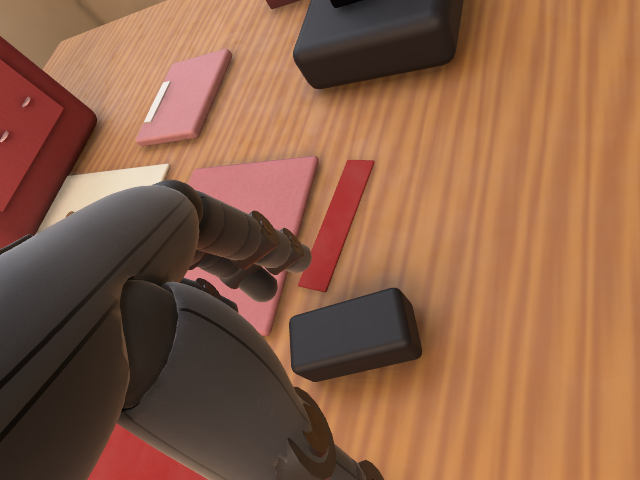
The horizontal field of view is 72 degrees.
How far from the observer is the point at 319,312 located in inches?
17.00

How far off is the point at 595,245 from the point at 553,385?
13.1 cm

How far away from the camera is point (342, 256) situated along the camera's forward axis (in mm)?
512

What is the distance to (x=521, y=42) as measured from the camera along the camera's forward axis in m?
0.539

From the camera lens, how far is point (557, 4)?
54.1 centimetres

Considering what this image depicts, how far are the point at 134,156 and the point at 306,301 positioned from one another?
0.519m

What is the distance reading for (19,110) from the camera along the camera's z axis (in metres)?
0.811

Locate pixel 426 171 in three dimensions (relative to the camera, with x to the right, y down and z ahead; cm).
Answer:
(12.4, -8.0, 51.4)

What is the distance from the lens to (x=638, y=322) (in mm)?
353

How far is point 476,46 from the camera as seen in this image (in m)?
0.569

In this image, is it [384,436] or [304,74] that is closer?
[384,436]

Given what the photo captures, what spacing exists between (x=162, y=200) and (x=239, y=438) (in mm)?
61

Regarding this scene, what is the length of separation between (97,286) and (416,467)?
373 millimetres

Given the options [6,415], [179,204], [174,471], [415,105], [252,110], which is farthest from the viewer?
[252,110]

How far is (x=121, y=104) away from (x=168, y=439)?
1.019 meters

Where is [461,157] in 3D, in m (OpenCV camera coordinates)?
(0.160, -0.093, 0.501)

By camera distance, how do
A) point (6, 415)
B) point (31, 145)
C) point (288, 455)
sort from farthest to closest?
point (31, 145), point (288, 455), point (6, 415)

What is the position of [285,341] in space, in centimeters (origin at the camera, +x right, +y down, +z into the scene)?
(-3.8, 11.3, 49.3)

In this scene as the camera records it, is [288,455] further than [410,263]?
No

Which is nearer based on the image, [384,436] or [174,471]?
[384,436]

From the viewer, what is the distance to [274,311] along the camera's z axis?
0.509 meters

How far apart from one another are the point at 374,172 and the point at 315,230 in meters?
0.103

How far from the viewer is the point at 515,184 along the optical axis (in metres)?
0.456
